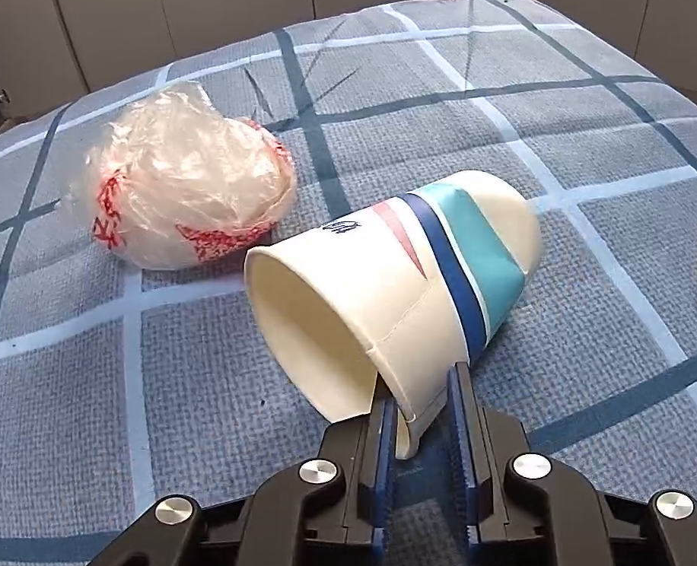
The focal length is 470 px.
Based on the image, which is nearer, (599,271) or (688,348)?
(688,348)

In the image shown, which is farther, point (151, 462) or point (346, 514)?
point (151, 462)

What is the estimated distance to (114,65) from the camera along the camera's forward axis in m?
1.219

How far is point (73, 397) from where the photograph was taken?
17.5 centimetres

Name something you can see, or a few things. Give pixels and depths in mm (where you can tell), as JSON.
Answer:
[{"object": "white paper cup", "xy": [399, 288], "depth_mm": 119}, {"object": "crumpled clear plastic bag", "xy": [186, 189]}, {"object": "blue checked table", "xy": [40, 449], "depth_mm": 161}]

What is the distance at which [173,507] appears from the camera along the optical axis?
0.068 meters

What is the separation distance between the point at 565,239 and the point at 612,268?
0.084ft

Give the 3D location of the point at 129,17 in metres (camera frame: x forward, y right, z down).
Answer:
(1.087, -0.656, -0.736)

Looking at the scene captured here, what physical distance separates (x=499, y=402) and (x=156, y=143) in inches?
6.49

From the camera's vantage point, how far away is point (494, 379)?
0.162 metres

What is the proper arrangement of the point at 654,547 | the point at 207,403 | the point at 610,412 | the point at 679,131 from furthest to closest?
the point at 679,131 → the point at 207,403 → the point at 610,412 → the point at 654,547

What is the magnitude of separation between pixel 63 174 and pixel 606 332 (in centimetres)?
33.7

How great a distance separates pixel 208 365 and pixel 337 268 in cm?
8.9

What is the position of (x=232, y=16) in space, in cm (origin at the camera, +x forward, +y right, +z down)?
(107.5, -32.9, -69.2)

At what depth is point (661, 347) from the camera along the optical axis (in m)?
0.156

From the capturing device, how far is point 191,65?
34.3 centimetres

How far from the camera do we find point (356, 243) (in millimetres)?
124

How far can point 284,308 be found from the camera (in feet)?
0.478
